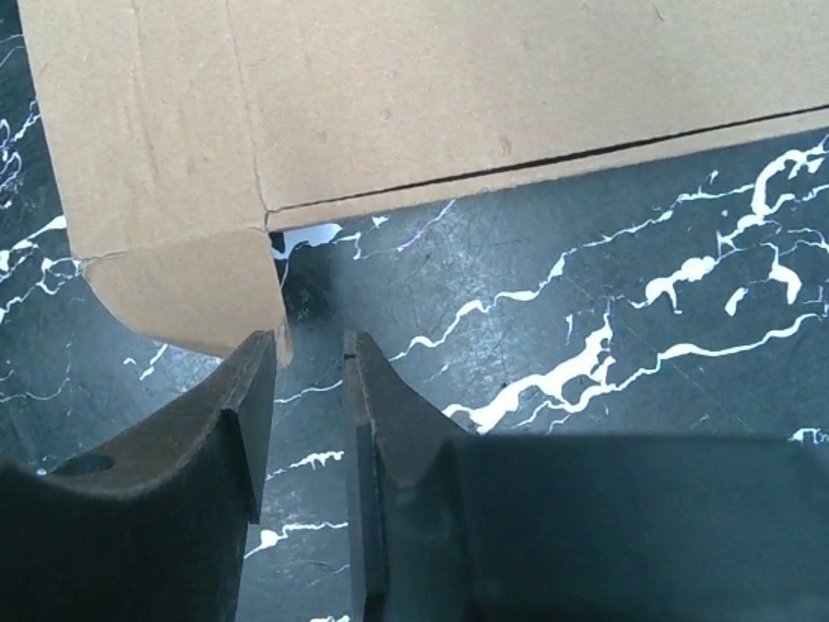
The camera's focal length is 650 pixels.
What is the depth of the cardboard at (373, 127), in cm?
18.4
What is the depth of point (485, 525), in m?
0.039
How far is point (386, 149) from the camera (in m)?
0.183
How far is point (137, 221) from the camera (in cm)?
18.6
